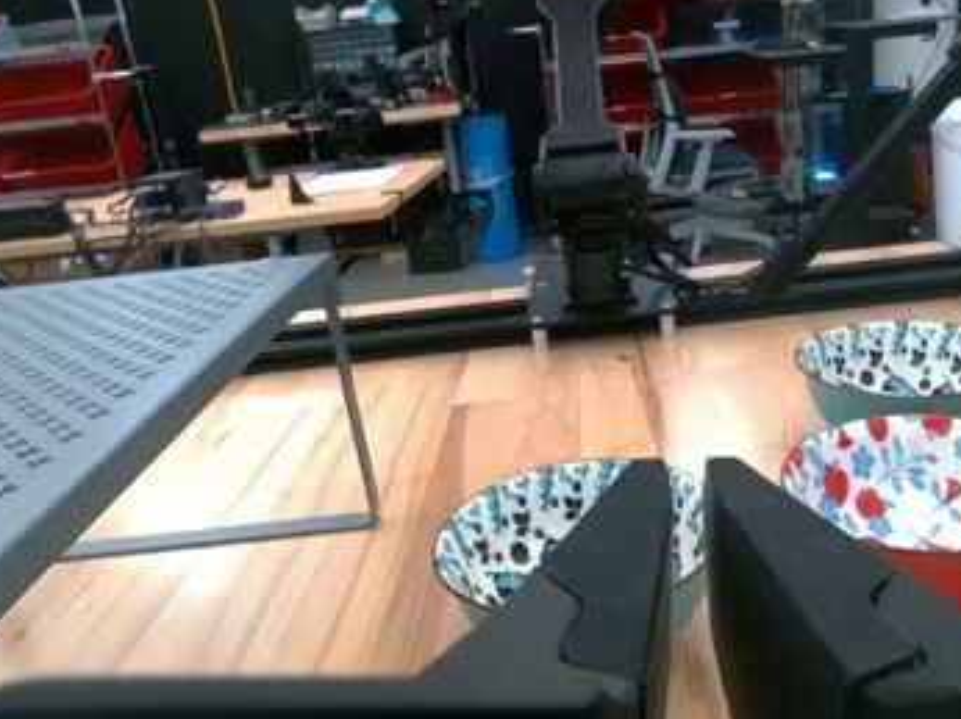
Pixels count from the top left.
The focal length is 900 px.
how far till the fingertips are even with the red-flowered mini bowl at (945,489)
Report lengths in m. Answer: 0.281 m
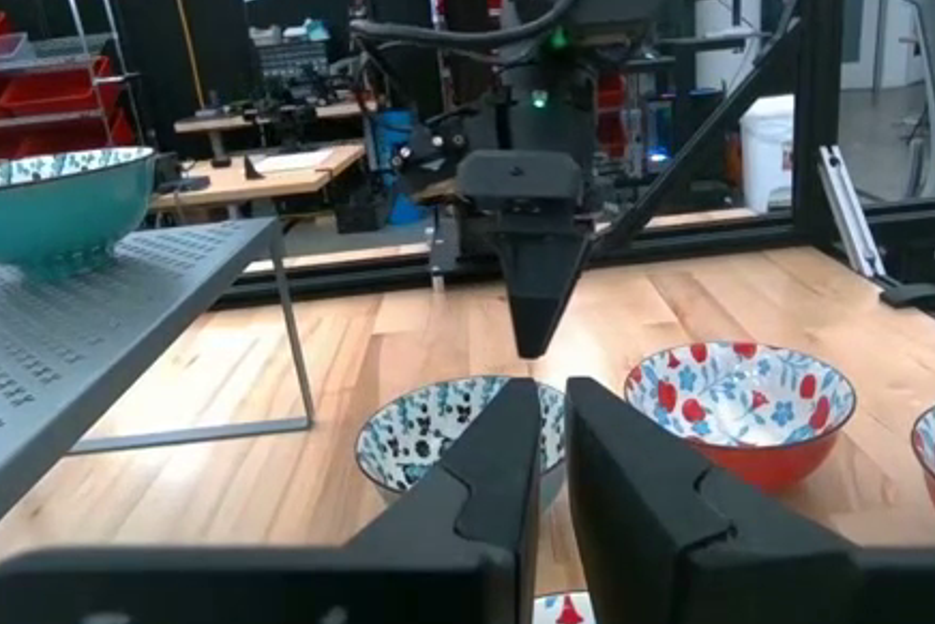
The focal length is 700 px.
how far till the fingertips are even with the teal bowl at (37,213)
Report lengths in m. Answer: 0.229 m
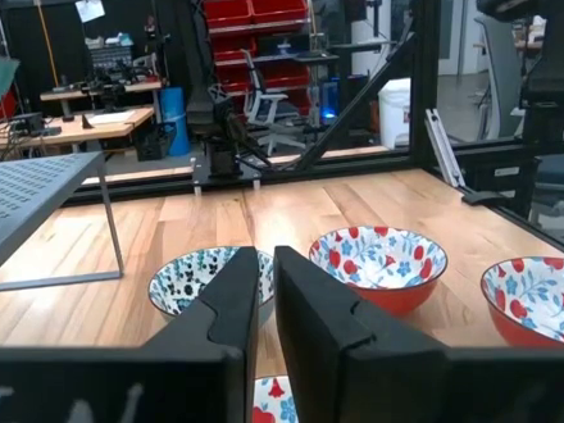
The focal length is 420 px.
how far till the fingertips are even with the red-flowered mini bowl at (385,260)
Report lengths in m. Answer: 0.281 m
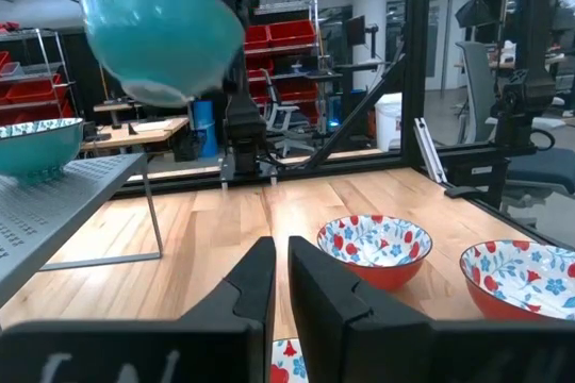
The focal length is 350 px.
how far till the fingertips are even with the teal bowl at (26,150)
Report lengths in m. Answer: 0.229 m
